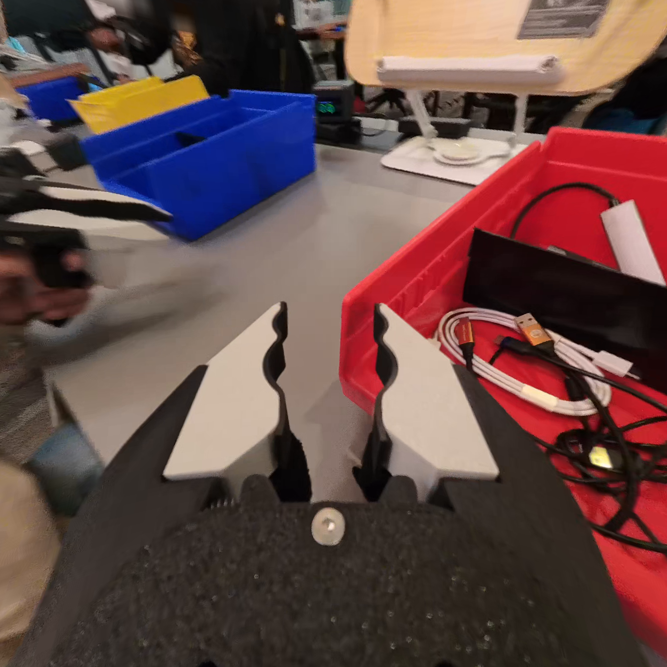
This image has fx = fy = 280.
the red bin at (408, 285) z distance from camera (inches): 7
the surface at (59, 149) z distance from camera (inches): 26
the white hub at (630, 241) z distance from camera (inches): 8
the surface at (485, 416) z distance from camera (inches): 3
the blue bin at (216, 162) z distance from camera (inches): 14
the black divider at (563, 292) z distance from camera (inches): 8
